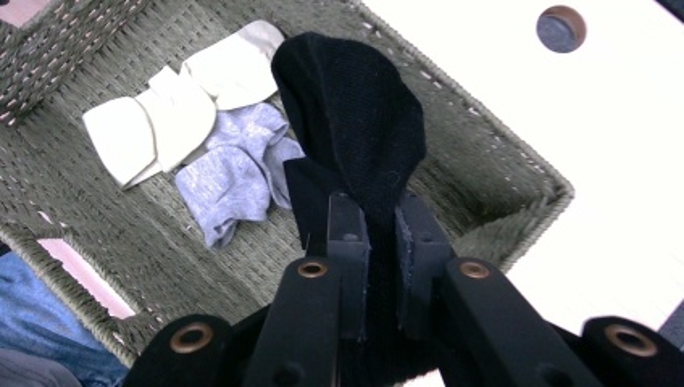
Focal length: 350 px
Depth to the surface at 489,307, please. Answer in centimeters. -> 6.2 cm
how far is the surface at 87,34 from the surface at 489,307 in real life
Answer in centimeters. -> 40.1 cm
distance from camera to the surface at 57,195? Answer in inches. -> 11.7 in
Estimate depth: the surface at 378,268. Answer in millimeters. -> 96 mm
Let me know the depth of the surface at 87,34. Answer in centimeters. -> 31.9 cm
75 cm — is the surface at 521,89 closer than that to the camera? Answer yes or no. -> yes
